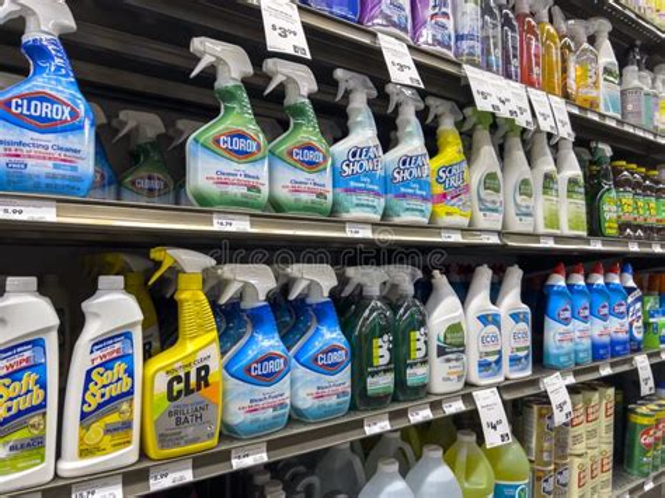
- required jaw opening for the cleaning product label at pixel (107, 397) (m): 0.068
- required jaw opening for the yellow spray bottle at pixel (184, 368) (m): 0.103
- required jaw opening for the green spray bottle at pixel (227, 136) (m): 0.113
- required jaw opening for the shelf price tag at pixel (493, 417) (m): 0.046
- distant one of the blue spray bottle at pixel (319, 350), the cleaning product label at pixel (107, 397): blue spray bottle
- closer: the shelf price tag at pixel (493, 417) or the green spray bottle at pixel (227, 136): green spray bottle
